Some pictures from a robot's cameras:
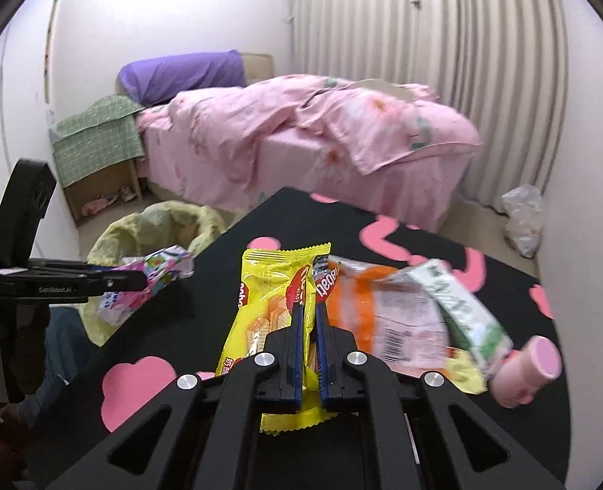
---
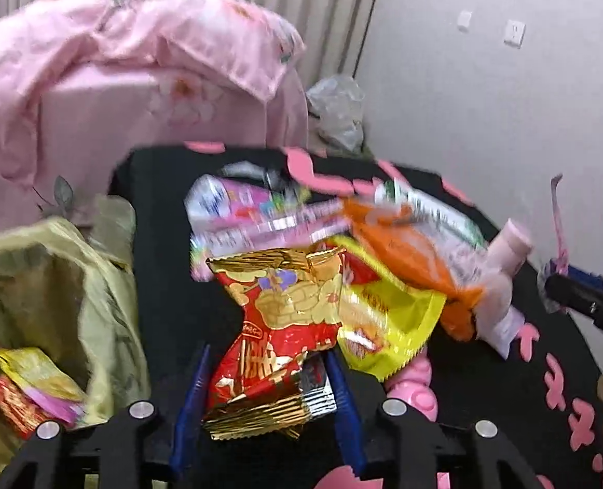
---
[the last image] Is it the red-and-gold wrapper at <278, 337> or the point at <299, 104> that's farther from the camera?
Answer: Comparing how far the red-and-gold wrapper at <278, 337> and the point at <299, 104> are from the camera, the farther is the point at <299, 104>.
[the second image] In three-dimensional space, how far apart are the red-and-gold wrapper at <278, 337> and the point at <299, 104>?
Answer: Going straight from the red-and-gold wrapper at <278, 337> to the point at <299, 104> covers 20.1 inches.
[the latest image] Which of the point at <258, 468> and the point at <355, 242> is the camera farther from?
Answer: Out of the point at <258, 468> and the point at <355, 242>, the one further from the camera is the point at <355, 242>.
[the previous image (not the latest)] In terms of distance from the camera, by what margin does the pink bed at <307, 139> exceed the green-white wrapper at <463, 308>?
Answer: The distance from the camera to the pink bed at <307, 139> exceeds that to the green-white wrapper at <463, 308> by 12.3 inches.
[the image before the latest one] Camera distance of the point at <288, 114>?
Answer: The point at <288, 114> lies at roughly 22.6 inches from the camera.
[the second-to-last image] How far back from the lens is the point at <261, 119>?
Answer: The depth of the point at <261, 119> is 22.5 inches.
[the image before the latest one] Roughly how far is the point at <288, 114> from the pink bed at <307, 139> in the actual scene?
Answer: The pink bed at <307, 139> lies at a distance from the point at <288, 114> of about 4.4 inches.
